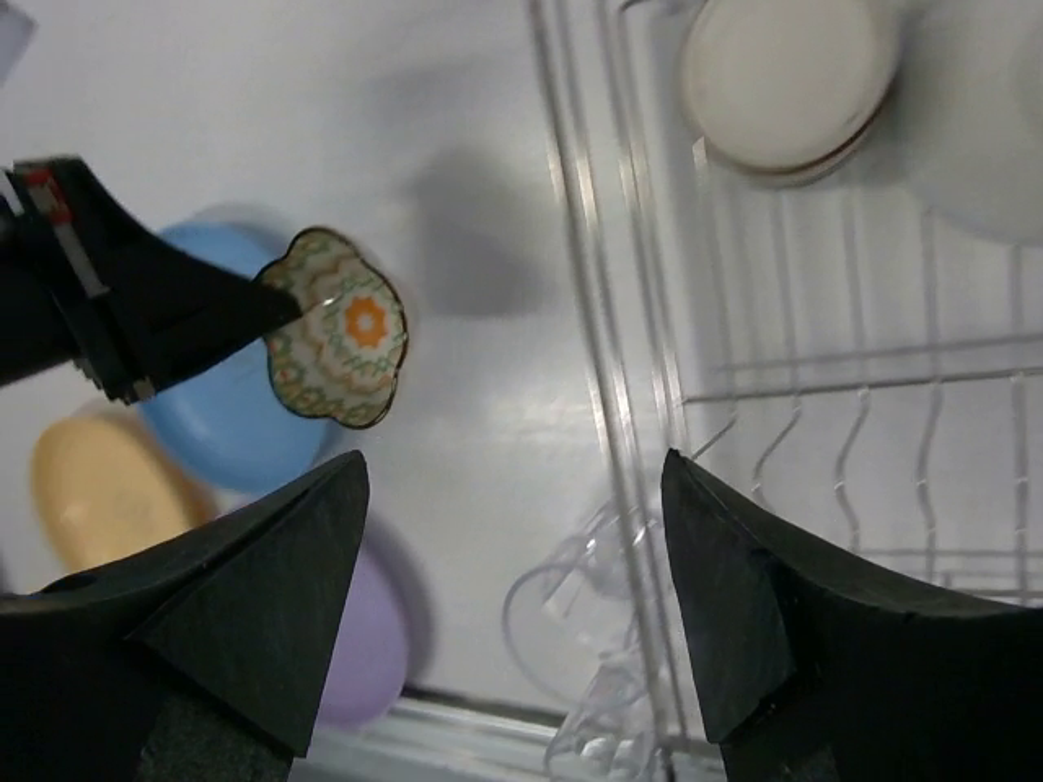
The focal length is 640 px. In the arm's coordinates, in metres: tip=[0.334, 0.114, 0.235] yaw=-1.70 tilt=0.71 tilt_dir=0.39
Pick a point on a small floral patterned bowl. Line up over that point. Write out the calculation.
Small floral patterned bowl: pixel (339, 347)
Spot straight below the gripper: (690, 319)
Error right in the image ≈ -0.153 m
Error up in the image ≈ -0.008 m
Image right, in the arm's axes = (cos(yaw), sin(yaw)) = (cos(-1.70), sin(-1.70)) = (-0.129, -0.992)
Image up, in the arm's axes = (-sin(yaw), cos(yaw)) = (0.992, -0.129)
Move = error right × image right + error up × image up = -0.153 × (-0.129, -0.992) + (-0.008) × (0.992, -0.129) = (0.012, 0.153) m
Target = tip + move = (0.334, 0.114) + (0.012, 0.153) = (0.346, 0.267) m
Distance to move = √(0.012² + 0.153²) = 0.153 m
Already lined up (within 0.02 m)? 0.153 ≥ 0.02, so no
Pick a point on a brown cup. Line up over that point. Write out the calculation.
Brown cup: pixel (791, 79)
Spot straight below the gripper: (690, 319)
Error right in the image ≈ 0.047 m
Error up in the image ≈ 0.098 m
Image right, in the arm's axes = (cos(yaw), sin(yaw)) = (cos(-1.70), sin(-1.70)) = (-0.129, -0.992)
Image up, in the arm's axes = (-sin(yaw), cos(yaw)) = (0.992, -0.129)
Move = error right × image right + error up × image up = 0.047 × (-0.129, -0.992) + 0.098 × (0.992, -0.129) = (0.091, -0.059) m
Target = tip + move = (0.334, 0.114) + (0.091, -0.059) = (0.425, 0.055) m
Distance to move = √(0.091² + (-0.059)²) = 0.108 m
Already lined up (within 0.02 m)? 0.108 ≥ 0.02, so no
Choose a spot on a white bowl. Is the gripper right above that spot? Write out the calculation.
White bowl: pixel (994, 131)
Spot straight below the gripper: (690, 319)
Error right in the image ≈ 0.110 m
Error up in the image ≈ 0.083 m
Image right, in the arm's axes = (cos(yaw), sin(yaw)) = (cos(-1.70), sin(-1.70)) = (-0.129, -0.992)
Image up, in the arm's axes = (-sin(yaw), cos(yaw)) = (0.992, -0.129)
Move = error right × image right + error up × image up = 0.110 × (-0.129, -0.992) + 0.083 × (0.992, -0.129) = (0.068, -0.120) m
Target = tip + move = (0.334, 0.114) + (0.068, -0.120) = (0.402, -0.006) m
Distance to move = √(0.068² + (-0.120)²) = 0.138 m
Lined up (within 0.02 m)? 0.138 ≥ 0.02, so no
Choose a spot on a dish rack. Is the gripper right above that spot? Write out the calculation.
Dish rack: pixel (783, 391)
Spot straight below the gripper: (690, 319)
Error right in the image ≈ 0.050 m
Error up in the image ≈ -0.036 m
Image right, in the arm's axes = (cos(yaw), sin(yaw)) = (cos(-1.70), sin(-1.70)) = (-0.129, -0.992)
Image up, in the arm's axes = (-sin(yaw), cos(yaw)) = (0.992, -0.129)
Move = error right × image right + error up × image up = 0.050 × (-0.129, -0.992) + (-0.036) × (0.992, -0.129) = (-0.042, -0.045) m
Target = tip + move = (0.334, 0.114) + (-0.042, -0.045) = (0.292, 0.069) m
Distance to move = √((-0.042)² + (-0.045)²) = 0.062 m
Lined up (within 0.02 m)? 0.062 ≥ 0.02, so no
